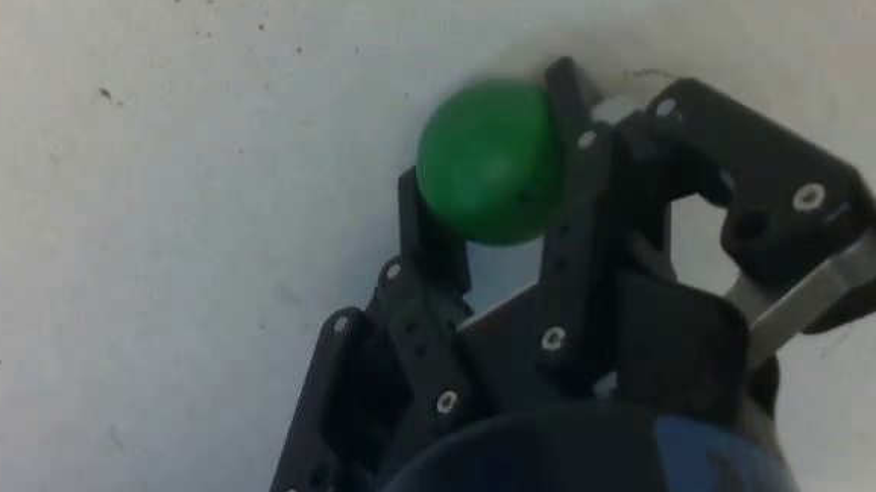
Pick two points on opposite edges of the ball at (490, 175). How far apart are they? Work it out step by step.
True span ≈ 4.4 cm
Endpoints: (490, 78), (490, 245)
Span in pixels = 245 − 78 = 167 px
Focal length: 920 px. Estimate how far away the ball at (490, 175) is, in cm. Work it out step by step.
Distance from the camera = focal length × true span / span in pixels = 920 × 4.4 / 167 = 24.2 cm
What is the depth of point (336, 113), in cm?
26.0
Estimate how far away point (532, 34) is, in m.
0.246
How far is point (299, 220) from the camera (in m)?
0.285
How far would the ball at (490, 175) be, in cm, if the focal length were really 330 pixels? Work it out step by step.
Distance from the camera = focal length × true span / span in pixels = 330 × 4.4 / 167 = 8.7 cm
